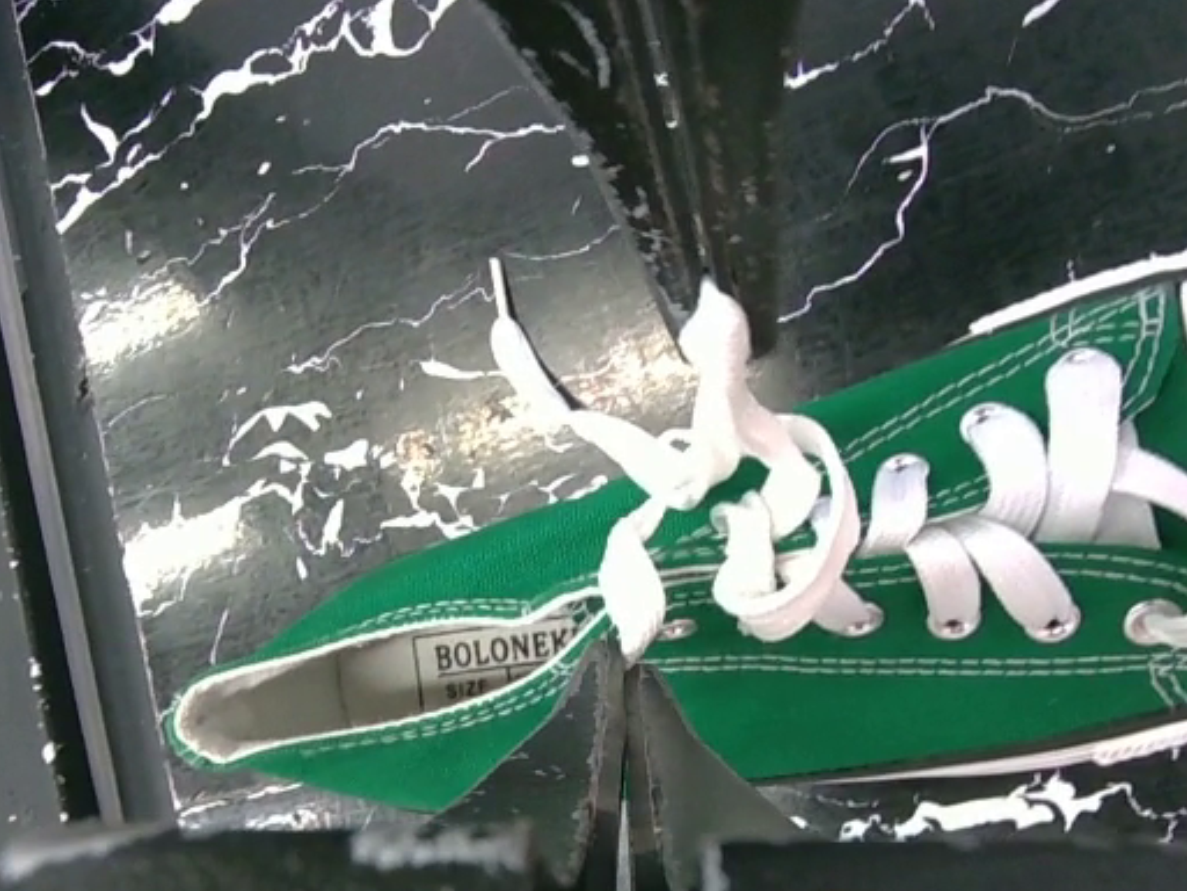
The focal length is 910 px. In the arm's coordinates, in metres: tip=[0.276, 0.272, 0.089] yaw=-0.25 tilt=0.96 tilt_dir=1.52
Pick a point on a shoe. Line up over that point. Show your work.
Shoe: at (1067, 541)
Going straight down, the gripper lands at: (719, 661)
Offset right in the image ≈ 0.073 m
Offset up in the image ≈ 0.023 m
Image right, in the arm's axes = (cos(yaw), sin(yaw)) = (cos(-0.25), sin(-0.25)) = (0.969, -0.247)
Image up, in the arm's axes = (-sin(yaw), cos(yaw)) = (0.247, 0.969)
Move = offset right × image right + offset up × image up = 0.073 × (0.969, -0.247) + 0.023 × (0.247, 0.969) = (0.076, 0.004) m
New position = tip + move = (0.276, 0.272) + (0.076, 0.004) = (0.352, 0.276) m
Distance to move = √(0.076² + 0.004²) = 0.076 m
Lined up before moving (within 0.02 m)? 0.076 ≥ 0.02, so no
